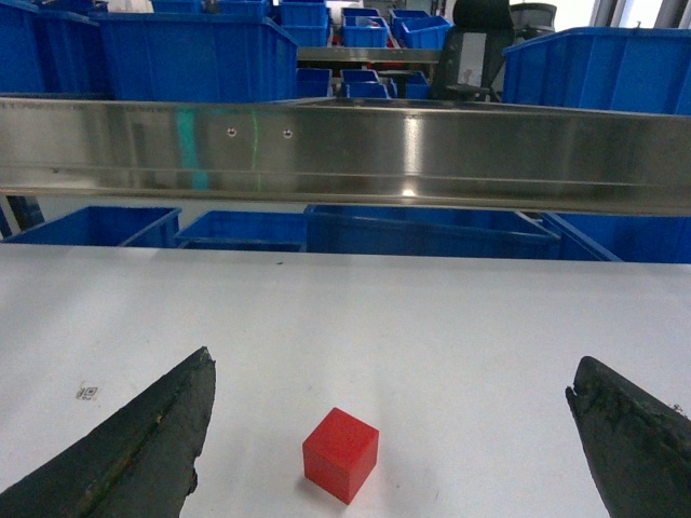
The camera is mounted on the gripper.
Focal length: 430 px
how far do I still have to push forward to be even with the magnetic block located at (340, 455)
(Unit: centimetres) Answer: 8.7
